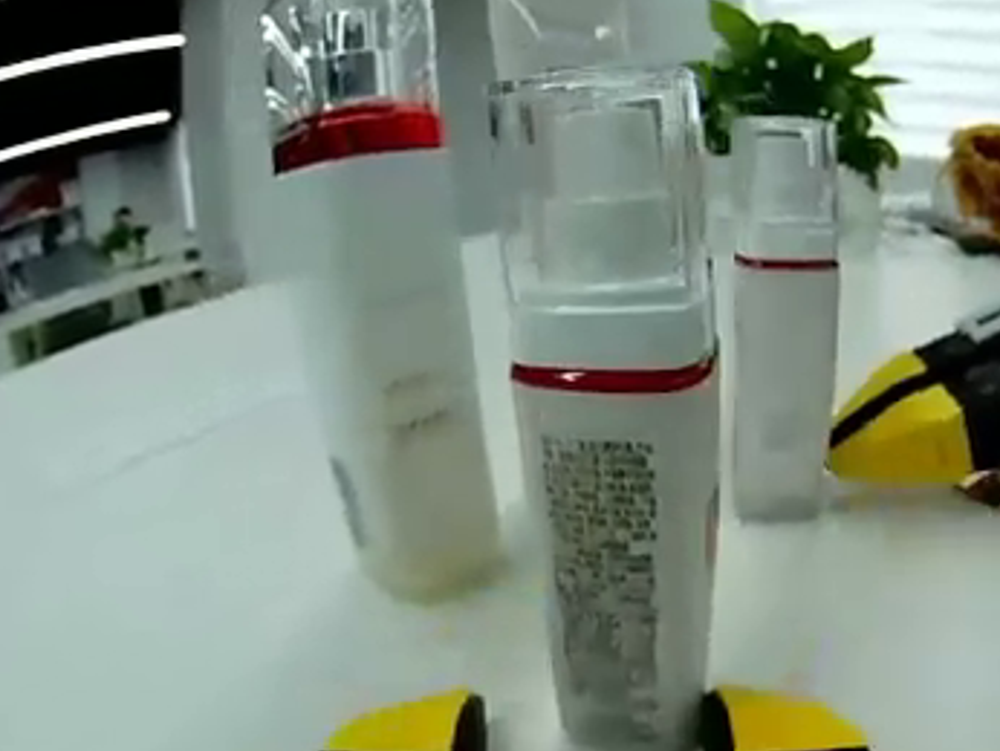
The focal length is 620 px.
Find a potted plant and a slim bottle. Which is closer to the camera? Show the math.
Potted plant: at (776, 67), depth ≈ 72.0 cm
Slim bottle: at (596, 145), depth ≈ 7.1 cm
Depths: 7.1 < 72.0
Answer: slim bottle
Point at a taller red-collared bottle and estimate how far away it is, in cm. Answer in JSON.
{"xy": [354, 90], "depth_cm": 11.9}
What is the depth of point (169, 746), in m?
0.108
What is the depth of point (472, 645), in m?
0.148
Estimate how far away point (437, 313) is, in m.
0.143
